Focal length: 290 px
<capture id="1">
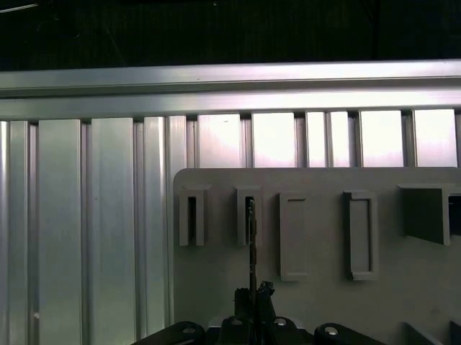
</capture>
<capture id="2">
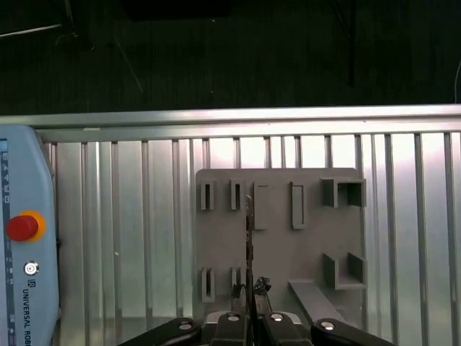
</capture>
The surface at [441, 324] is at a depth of 364 millimetres.
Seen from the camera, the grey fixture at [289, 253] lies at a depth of 359 millimetres.
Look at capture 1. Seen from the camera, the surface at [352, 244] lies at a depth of 191 millimetres.
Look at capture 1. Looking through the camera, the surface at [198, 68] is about 210 millimetres away.
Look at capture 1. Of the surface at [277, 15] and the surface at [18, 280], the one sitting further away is the surface at [277, 15].
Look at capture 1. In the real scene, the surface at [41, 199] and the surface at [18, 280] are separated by 61 millimetres, point to point.
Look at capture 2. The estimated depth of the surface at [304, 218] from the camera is 347 millimetres.
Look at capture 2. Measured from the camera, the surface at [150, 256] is 364 millimetres away.
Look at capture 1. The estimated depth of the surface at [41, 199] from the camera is 208 millimetres.
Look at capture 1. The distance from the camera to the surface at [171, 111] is 211 millimetres.
